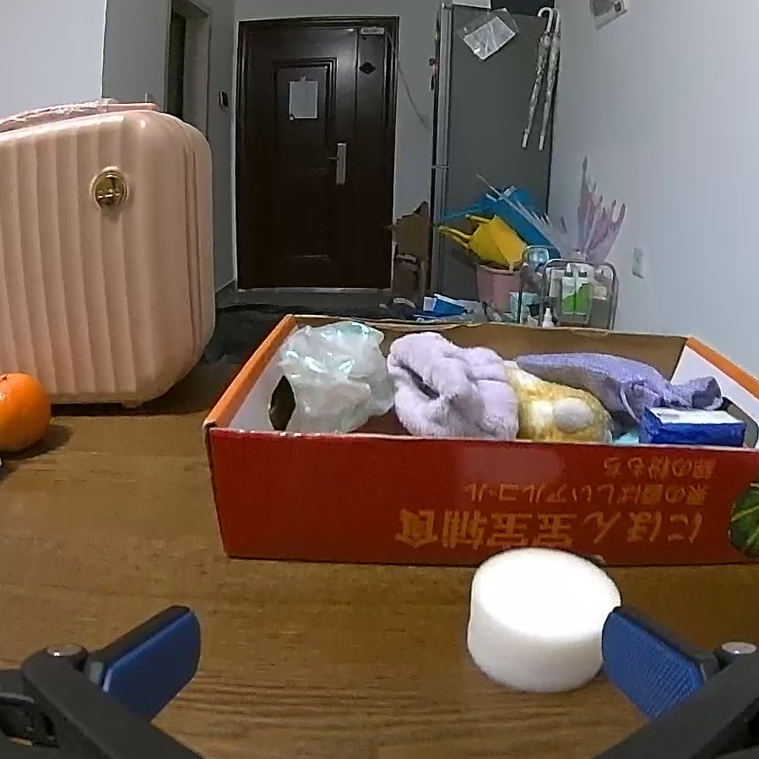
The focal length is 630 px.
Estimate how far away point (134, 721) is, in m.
0.073
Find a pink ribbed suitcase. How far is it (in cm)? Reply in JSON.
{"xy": [51, 245], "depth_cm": 40.7}
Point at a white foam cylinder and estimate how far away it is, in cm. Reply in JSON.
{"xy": [539, 607], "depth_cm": 23.3}
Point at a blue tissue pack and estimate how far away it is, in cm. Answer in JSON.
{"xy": [661, 424], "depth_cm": 29.1}
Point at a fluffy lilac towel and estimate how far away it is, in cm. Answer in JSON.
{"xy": [450, 390], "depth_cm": 32.1}
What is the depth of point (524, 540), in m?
0.301
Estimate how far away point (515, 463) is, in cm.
28.1
